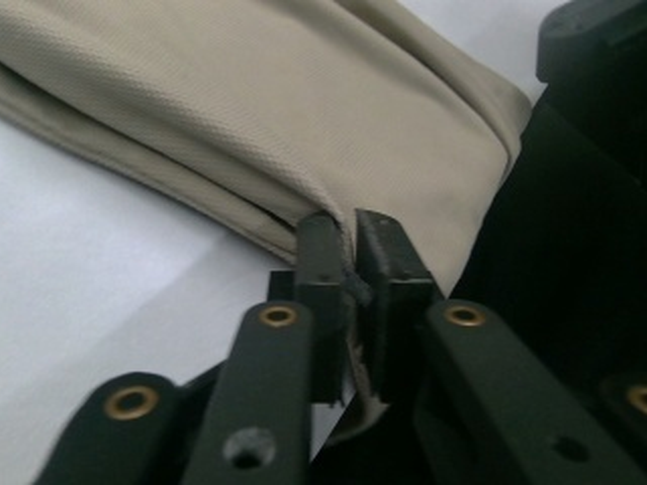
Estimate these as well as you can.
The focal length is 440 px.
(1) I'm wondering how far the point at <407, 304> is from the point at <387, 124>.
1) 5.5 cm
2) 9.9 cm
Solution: 2)
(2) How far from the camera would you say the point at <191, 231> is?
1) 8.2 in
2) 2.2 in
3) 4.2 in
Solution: 3)
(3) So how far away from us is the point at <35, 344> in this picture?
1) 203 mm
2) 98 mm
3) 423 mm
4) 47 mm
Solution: 2)
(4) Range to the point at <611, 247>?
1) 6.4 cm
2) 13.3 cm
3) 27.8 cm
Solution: 3)
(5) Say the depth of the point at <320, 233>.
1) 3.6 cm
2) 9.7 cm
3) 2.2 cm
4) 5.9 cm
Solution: 2)
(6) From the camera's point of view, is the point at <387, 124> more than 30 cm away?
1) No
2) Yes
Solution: 1)
